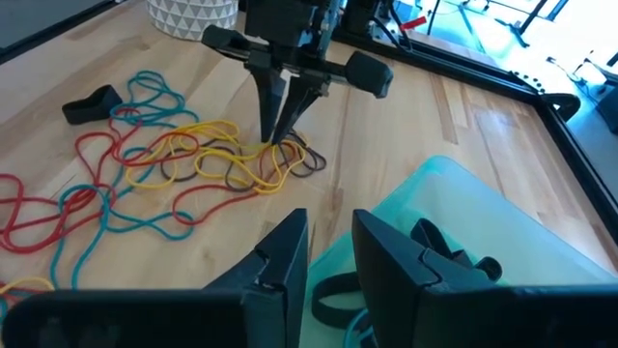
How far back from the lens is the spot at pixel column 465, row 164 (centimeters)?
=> Looks like 40.6 cm.
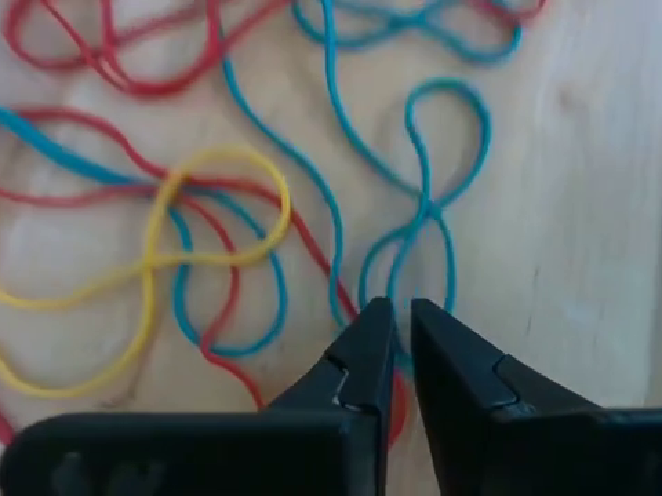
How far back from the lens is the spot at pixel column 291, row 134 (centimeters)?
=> Looks like 13.0 cm.
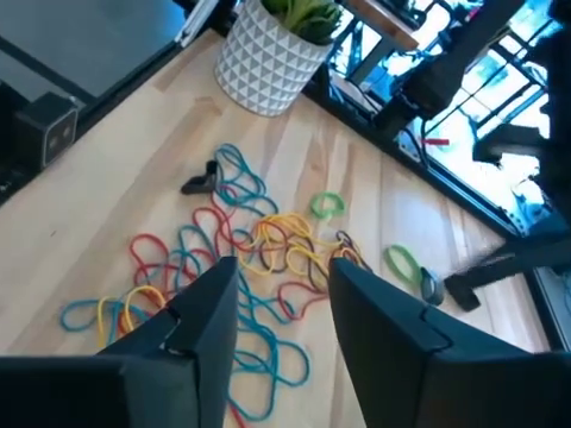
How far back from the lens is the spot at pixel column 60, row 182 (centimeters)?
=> Looks like 31.5 cm.
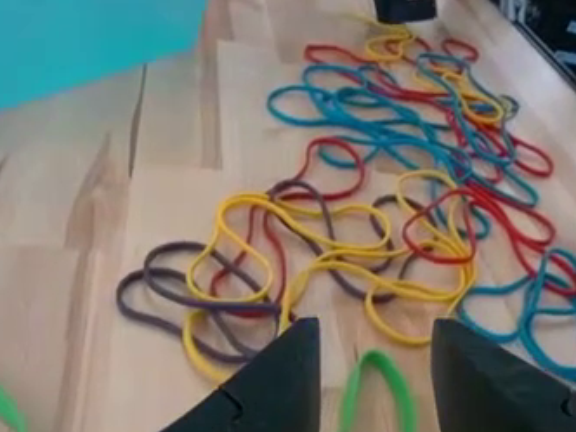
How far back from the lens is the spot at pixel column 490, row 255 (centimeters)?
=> Looks like 27.5 cm.
